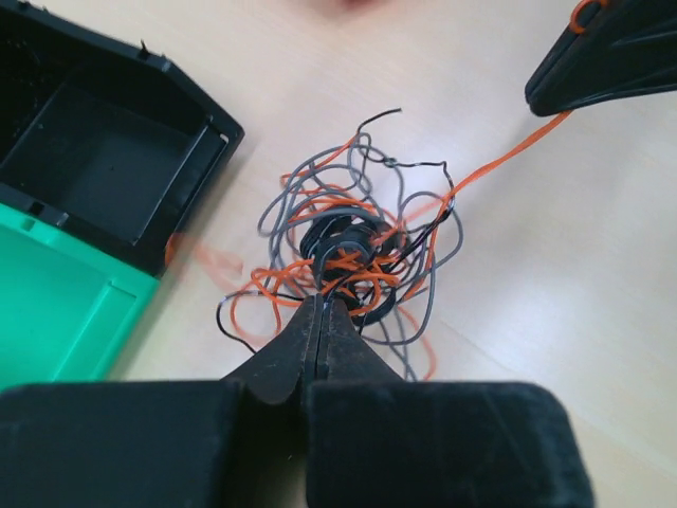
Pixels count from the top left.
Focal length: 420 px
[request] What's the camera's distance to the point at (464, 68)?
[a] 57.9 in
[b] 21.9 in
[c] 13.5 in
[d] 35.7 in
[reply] c
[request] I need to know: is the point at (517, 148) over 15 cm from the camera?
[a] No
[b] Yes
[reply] b
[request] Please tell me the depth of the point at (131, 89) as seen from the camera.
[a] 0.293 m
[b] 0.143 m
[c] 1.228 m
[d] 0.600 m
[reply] a
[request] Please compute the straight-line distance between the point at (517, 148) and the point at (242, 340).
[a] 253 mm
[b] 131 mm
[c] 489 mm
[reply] a
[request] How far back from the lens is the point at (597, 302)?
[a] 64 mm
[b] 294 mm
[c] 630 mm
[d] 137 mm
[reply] b
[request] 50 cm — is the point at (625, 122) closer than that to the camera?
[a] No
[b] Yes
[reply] b
